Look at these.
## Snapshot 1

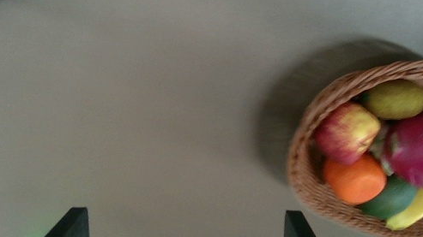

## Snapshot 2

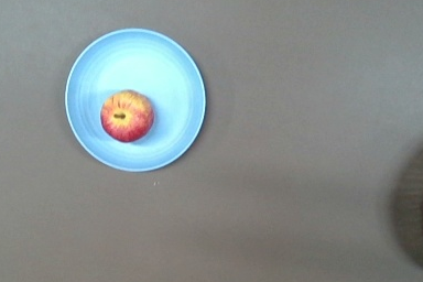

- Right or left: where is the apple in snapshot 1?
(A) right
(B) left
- A
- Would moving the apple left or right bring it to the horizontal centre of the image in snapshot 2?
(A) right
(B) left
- A
